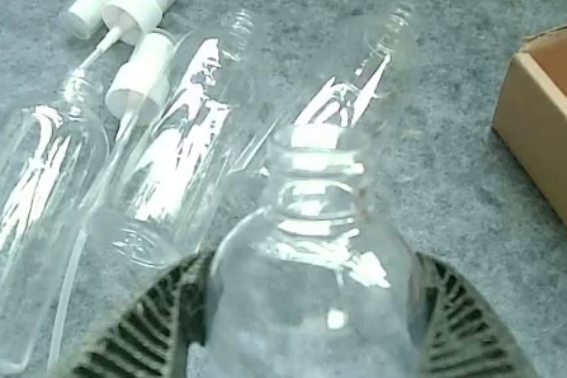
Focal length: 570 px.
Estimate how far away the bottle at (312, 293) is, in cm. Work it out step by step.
True size ≈ 4.4 cm
Endpoints: (207, 293), (423, 293)
Apparent size = 423 - 207 = 216 px
Distance = focal length × true size / apparent size = 570 × 4.4 / 216 = 11.6 cm
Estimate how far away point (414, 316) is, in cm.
11.3
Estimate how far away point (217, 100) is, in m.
0.25
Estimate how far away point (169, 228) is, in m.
0.21
